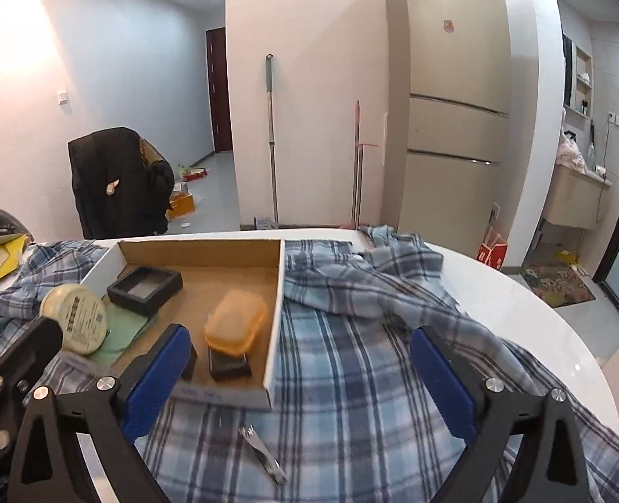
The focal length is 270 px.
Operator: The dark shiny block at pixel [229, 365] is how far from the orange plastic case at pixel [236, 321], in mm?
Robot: 37
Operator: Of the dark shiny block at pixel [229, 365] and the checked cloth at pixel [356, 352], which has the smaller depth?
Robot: dark shiny block
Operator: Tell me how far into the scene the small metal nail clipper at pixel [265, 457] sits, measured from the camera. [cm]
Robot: 14.9
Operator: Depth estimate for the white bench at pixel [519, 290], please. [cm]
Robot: 29.2
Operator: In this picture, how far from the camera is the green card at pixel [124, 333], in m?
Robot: 0.221
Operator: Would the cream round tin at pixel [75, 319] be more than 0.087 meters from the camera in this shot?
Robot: Yes.
